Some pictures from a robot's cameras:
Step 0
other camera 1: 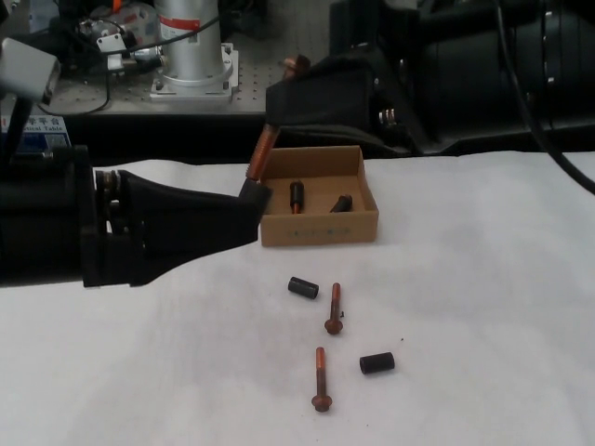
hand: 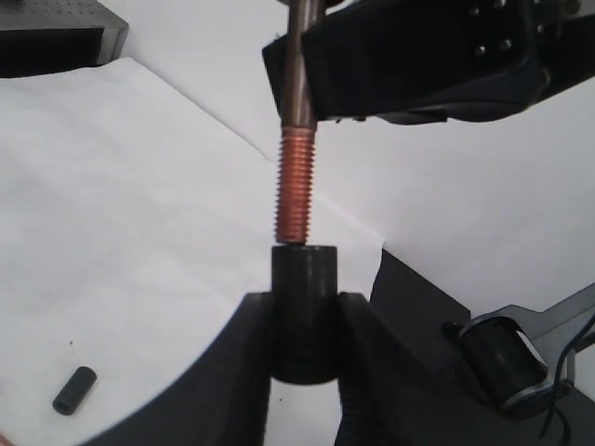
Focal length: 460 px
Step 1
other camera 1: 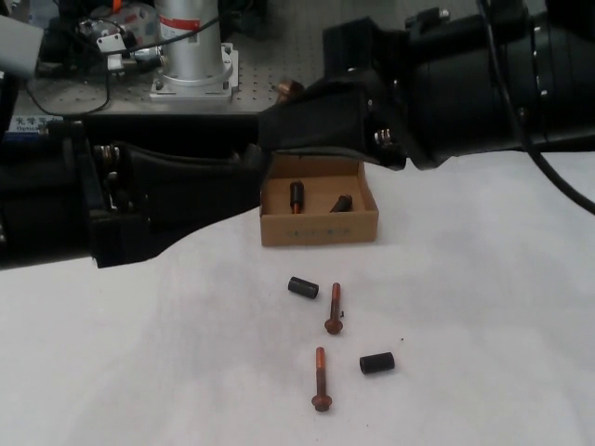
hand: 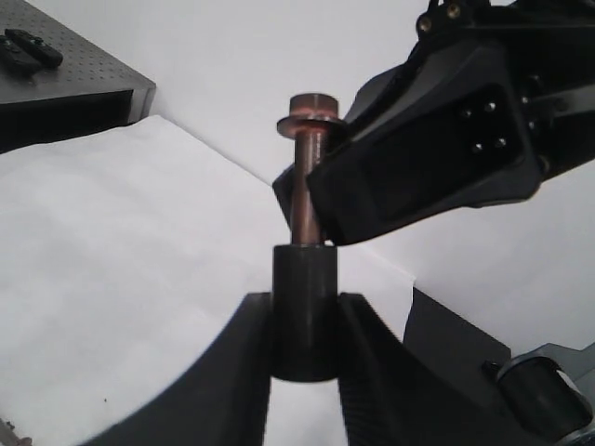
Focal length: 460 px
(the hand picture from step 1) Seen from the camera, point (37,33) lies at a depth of 82.1cm.
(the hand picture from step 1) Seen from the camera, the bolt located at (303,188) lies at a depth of 12.1cm.
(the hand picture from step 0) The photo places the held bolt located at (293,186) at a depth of 11.8cm.
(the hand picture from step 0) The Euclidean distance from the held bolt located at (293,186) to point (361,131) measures 65.1cm.
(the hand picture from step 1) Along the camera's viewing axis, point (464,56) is 13.1cm out.
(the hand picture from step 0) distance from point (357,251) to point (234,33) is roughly 41.5cm
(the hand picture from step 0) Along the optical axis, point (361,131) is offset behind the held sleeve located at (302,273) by 64.1cm.
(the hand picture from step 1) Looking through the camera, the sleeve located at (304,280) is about 11.0cm away.
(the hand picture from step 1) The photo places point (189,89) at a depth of 85.4cm.
